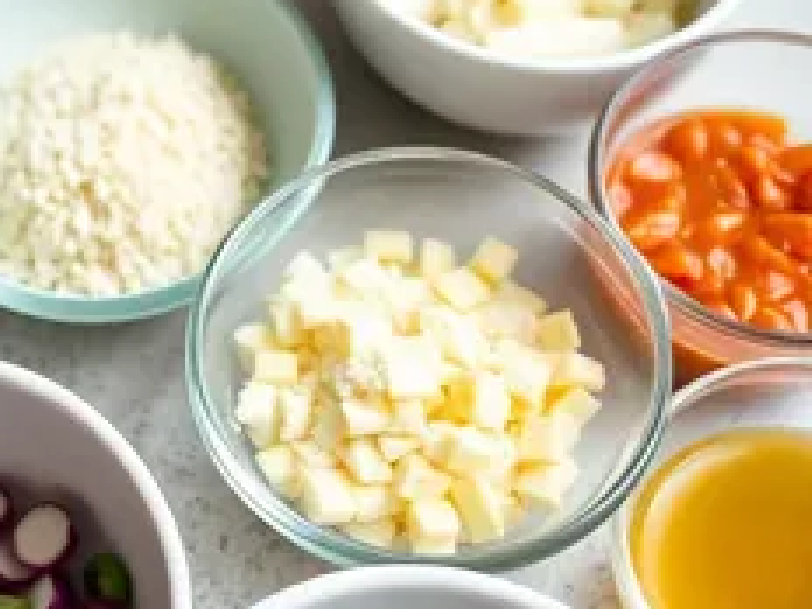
For this image, determine the depth of the bowl of diced potato at (428, 362). In inches, please.
28.9 inches

Distance from the bowl of diced potato at (428, 362) to the pale green bowl at (64, 15), in inches?
7.2 inches

The bowl of white grated cheese at (103, 124) — depth, in inches?
31.1 inches

the depth at the pale green bowl at (64, 15), in inches?
33.0 inches

please estimate depth for point (586, 474)
In inches, please.
28.8 inches

Compute the depth of the glass bowl at (460, 222) in camera coordinates. In inches, please.
31.0 inches

In this picture, how far from the camera is point (523, 29), in inches?
31.1 inches

